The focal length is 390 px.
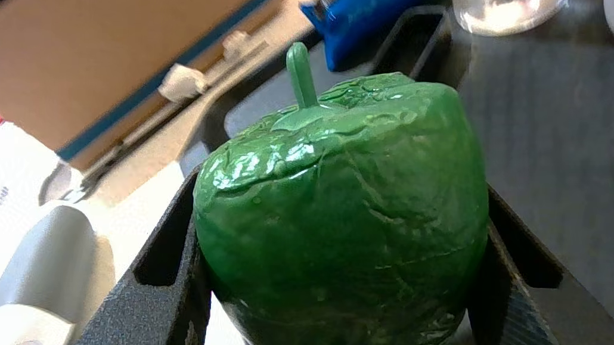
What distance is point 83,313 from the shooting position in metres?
0.251

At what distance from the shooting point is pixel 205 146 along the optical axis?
0.287 metres

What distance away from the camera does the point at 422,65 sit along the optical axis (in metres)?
0.241

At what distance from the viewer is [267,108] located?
1.031 ft
